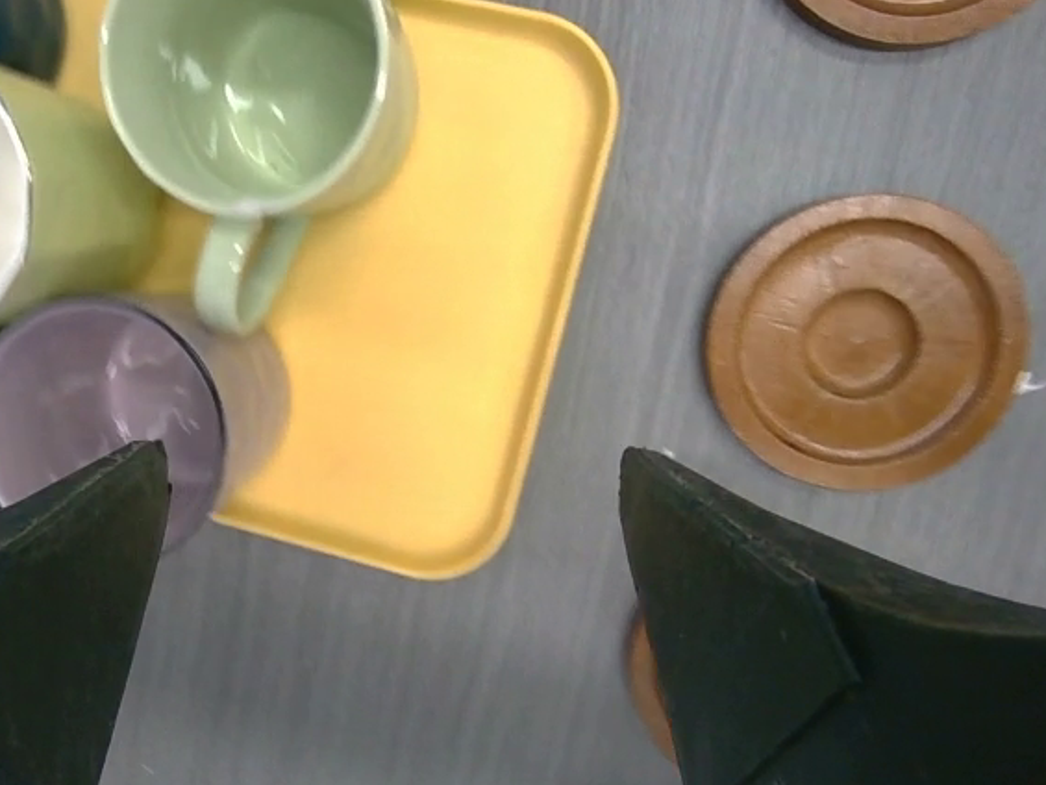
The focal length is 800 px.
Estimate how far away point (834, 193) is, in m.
0.293
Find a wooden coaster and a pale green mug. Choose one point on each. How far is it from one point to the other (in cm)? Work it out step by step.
Wooden coaster: pixel (865, 336), depth ~ 29.3 cm
Pale green mug: pixel (256, 52), depth ~ 30.9 cm
Gap in the image plane ~ 25.3 cm
Depth gap = 30.9 - 29.3 = 1.6 cm
Total distance = sqrt(gap in the image plane**2 + depth gap**2) = sqrt(25.3**2 + 1.6**2) = 25.4 cm
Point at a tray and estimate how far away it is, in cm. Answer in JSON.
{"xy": [424, 299], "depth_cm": 32.0}
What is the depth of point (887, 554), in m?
0.311
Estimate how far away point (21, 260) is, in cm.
22.3
